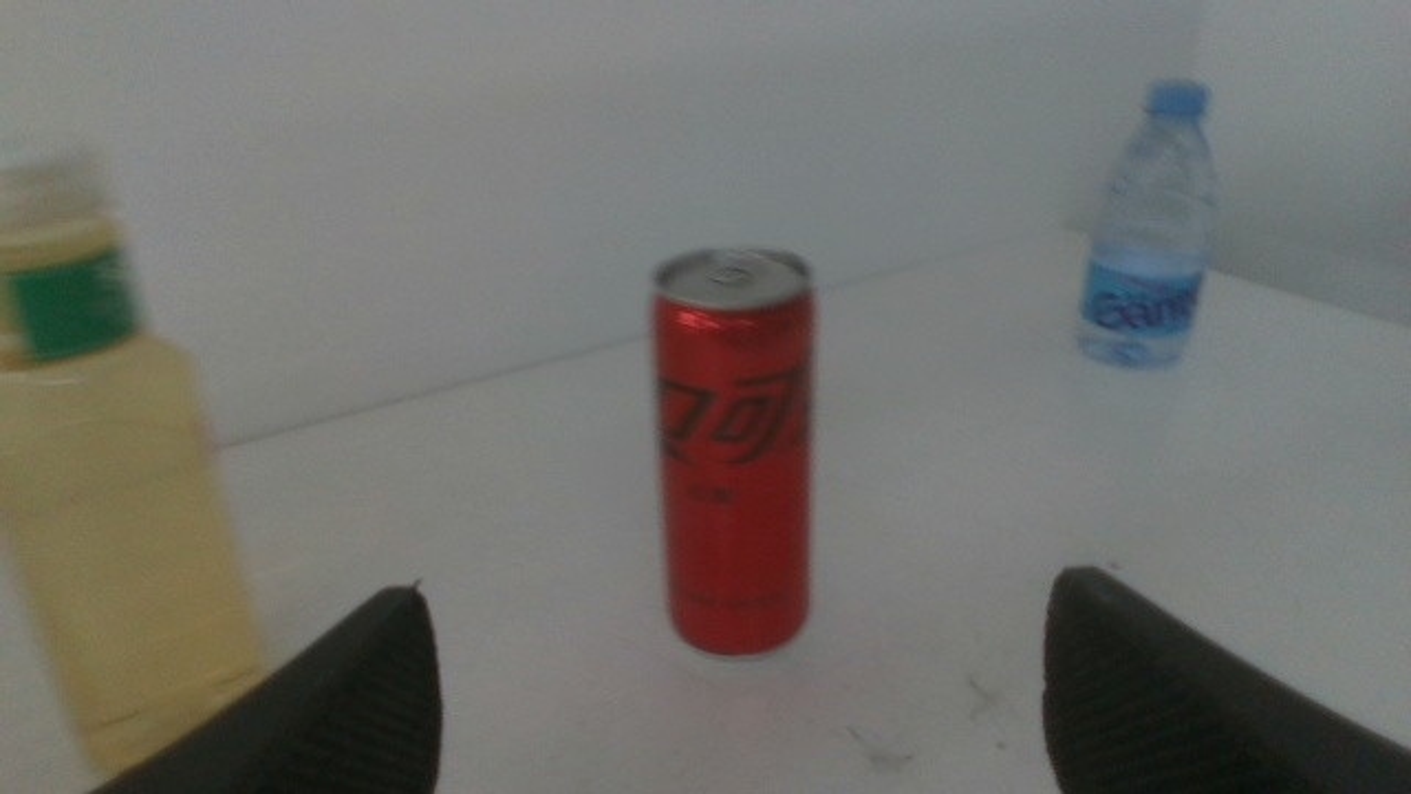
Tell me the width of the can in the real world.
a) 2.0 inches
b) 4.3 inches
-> a
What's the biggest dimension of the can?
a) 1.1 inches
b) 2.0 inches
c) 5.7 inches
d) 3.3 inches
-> c
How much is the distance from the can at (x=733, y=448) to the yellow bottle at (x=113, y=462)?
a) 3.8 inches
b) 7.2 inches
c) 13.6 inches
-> b
